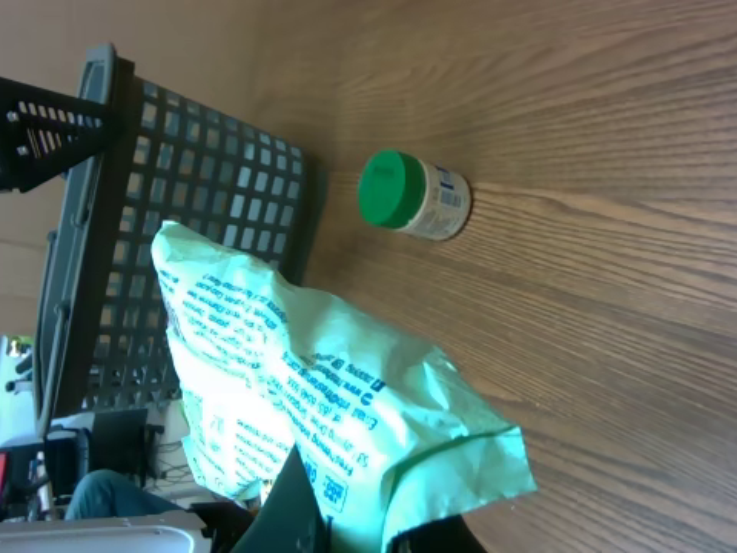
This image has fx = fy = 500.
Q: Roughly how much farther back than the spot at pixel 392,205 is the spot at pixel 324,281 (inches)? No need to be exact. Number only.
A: 9
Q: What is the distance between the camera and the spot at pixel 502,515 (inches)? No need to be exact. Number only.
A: 15
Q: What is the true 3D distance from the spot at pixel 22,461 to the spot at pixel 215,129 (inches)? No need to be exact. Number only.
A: 102
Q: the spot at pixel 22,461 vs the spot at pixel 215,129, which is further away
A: spot at pixel 22,461
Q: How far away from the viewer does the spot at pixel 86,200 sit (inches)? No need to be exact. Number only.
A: 19
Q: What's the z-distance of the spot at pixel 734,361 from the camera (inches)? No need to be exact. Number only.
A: 11
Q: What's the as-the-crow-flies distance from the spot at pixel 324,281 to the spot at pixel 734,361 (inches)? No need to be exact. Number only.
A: 17
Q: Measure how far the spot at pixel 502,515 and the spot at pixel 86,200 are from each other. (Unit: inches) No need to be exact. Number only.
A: 18
